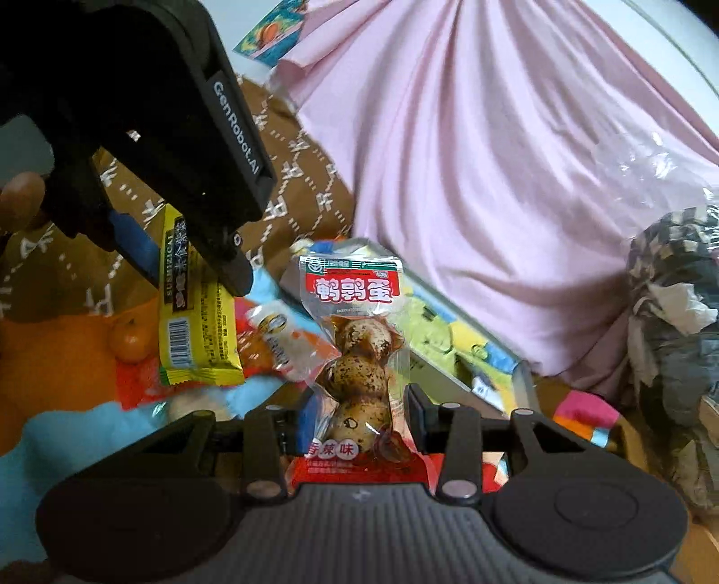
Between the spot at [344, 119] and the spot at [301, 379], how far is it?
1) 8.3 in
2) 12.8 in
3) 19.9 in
3
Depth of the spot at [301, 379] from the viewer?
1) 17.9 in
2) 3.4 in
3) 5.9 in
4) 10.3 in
4
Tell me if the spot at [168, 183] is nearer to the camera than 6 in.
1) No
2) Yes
2
